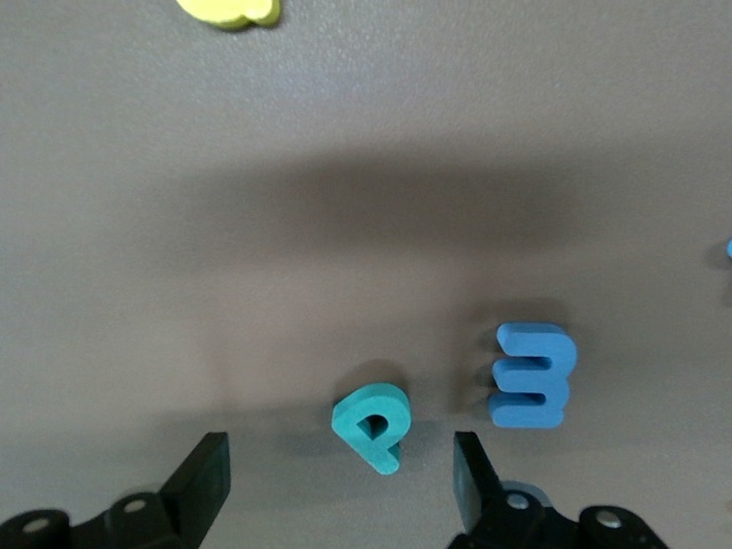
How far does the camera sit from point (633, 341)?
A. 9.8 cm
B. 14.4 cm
B

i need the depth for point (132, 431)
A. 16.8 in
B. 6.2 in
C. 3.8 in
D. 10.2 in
B

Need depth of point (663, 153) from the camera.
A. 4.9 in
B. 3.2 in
A

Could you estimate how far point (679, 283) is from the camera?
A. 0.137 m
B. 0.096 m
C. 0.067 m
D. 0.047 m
A

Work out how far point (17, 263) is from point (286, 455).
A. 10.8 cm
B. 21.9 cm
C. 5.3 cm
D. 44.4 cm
A

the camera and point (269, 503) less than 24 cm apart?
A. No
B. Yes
B

